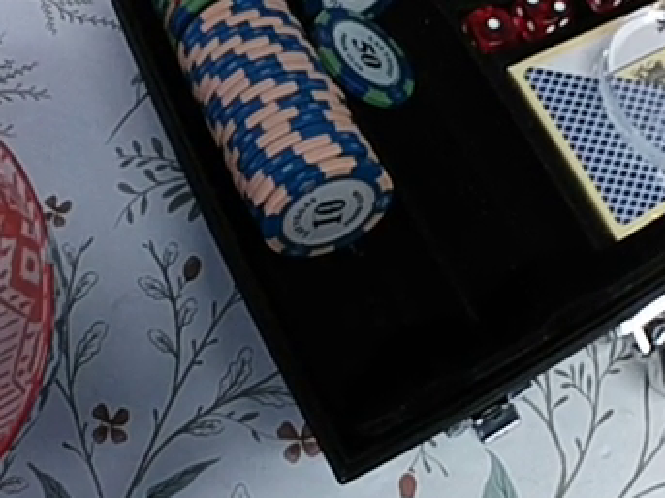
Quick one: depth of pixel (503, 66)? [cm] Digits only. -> 20.1
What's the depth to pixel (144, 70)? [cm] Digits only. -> 19.2
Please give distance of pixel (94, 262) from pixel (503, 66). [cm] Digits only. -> 15.0
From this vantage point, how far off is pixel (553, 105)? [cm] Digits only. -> 19.3
